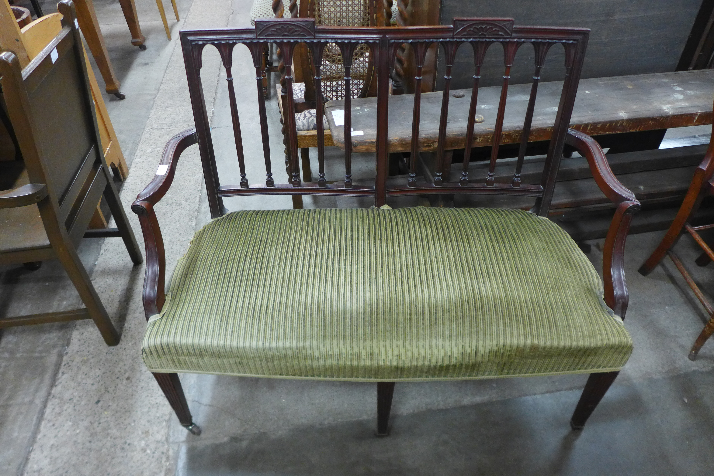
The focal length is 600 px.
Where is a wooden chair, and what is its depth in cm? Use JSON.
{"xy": [385, 250], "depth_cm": 139.7}
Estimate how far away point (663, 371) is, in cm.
165.8
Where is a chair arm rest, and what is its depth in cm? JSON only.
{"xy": [153, 223], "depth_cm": 130.7}
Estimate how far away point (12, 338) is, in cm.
173.4
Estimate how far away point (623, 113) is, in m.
1.719
